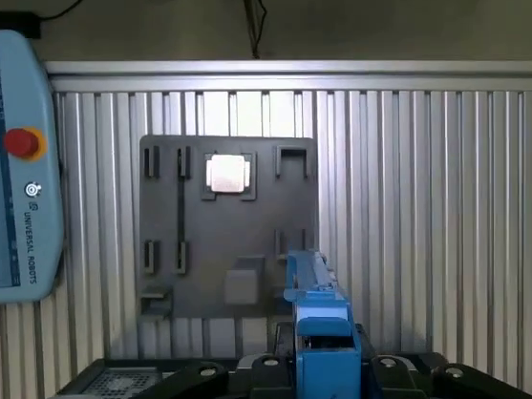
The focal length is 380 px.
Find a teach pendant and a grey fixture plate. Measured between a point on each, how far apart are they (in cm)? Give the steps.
Teach pendant: pixel (16, 166), depth ≈ 40.1 cm
Grey fixture plate: pixel (226, 234), depth ≈ 44.4 cm
Offset in the image plane ≈ 23.3 cm
Depth offset = 44.4 − 40.1 = 4.3 cm
Straight-line distance = √(offset in the image plane² + depth offset²) = √(23.3² + 4.3²) = 23.7 cm
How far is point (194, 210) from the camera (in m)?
0.44
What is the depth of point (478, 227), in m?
0.47
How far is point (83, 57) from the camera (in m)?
1.21
